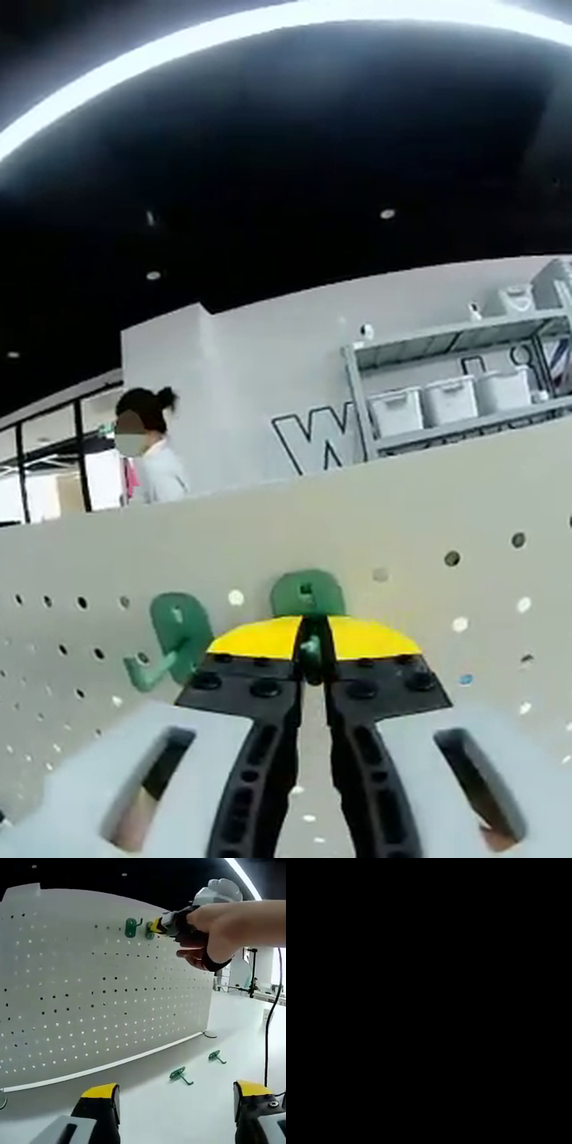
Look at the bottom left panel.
Depth estimate for the spot at x=71, y=908, please.
Answer:
22.2 cm.
Depth estimate for the spot at x=232, y=1093, please.
Answer:
22.3 cm.
Depth estimate for the white pegboard mounting plate @ x=87, y=983, please.
Answer:
27.8 cm.
Depth estimate for the white table @ x=180, y=1125, please.
Answer:
17.1 cm.
Depth estimate for the spot at x=58, y=1098, please.
Answer:
21.7 cm.
Depth estimate for the spot at x=211, y=1010, please.
Answer:
88.5 cm.
does the spot at x=113, y=1071 sit closer to the lens than the spot at x=53, y=1050 does
(Y/N)
Answer:
N.
